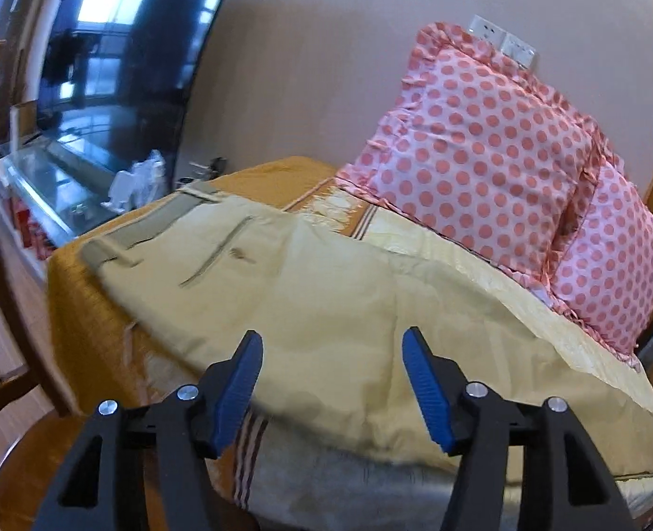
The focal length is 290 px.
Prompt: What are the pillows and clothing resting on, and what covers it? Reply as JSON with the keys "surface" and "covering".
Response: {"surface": "what looks like a bed or daybed", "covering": "golden-yellow fabric with patterned bands"}

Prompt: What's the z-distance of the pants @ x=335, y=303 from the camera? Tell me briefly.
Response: Looking through the camera, the pants @ x=335, y=303 is about 24.8 centimetres away.

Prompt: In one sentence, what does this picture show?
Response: A robot-style gripper with blue-padded fingers is positioned over khaki pants spread out on a yellow-covered surface beside pink polka-dot pillows.

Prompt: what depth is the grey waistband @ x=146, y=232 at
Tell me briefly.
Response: The grey waistband @ x=146, y=232 lies at roughly 22.7 centimetres from the camera.

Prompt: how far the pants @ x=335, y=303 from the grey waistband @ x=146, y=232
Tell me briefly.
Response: The Euclidean distance from the pants @ x=335, y=303 to the grey waistband @ x=146, y=232 measures 18.3 centimetres.

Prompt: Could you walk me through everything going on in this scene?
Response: A pair of khaki pants is laid out flat on a surface covered in golden-yellow patterned fabric, with two frilly pink polka-dot pillows at the right against a pale wall. At the left are a large dark screen, a glass-topped stand and part of a brown wooden chair. Two black gripper fingers with blue pads reach in from the bottom of the view.

